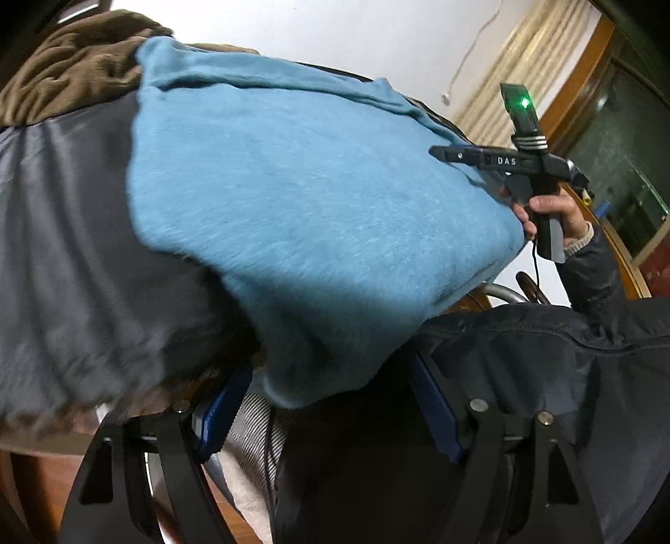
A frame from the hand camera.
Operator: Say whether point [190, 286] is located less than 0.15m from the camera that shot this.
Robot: yes
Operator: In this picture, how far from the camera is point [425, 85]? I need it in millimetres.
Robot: around 940mm
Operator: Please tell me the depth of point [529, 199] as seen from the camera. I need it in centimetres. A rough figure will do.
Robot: around 19cm
